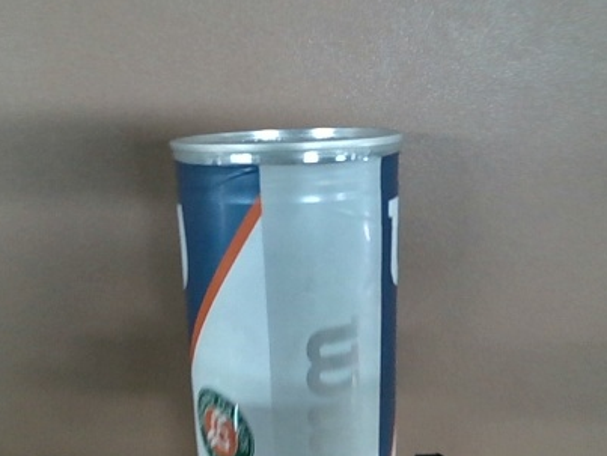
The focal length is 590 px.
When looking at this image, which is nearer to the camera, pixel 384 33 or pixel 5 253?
pixel 384 33

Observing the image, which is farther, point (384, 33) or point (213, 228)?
point (384, 33)

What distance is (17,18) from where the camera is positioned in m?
0.222

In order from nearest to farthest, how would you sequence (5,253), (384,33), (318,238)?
(318,238) < (384,33) < (5,253)

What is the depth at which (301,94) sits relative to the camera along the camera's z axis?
0.741ft

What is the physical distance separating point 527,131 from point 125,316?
17.9 cm

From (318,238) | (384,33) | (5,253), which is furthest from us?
(5,253)

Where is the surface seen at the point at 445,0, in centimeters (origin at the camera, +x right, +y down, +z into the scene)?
(5.2, -8.3, 21.8)

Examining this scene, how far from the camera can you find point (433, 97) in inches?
8.87

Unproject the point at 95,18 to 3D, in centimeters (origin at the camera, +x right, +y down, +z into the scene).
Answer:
(-7.9, -7.9, 22.1)

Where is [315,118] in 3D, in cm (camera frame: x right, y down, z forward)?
(0.4, -4.2, 22.8)

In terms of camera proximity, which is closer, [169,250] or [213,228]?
[213,228]

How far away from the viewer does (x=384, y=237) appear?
0.586ft

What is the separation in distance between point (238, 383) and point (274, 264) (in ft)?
0.133

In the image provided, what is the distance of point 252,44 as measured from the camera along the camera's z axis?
0.222m

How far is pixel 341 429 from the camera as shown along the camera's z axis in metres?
0.179

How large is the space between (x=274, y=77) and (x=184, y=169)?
2.66 inches

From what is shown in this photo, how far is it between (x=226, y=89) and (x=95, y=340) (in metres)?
0.121

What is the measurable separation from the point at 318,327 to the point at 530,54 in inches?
5.23

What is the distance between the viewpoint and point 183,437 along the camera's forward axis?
10.14 inches

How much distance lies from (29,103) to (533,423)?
250 millimetres

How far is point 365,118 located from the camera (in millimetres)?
227

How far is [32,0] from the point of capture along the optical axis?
8.68 inches
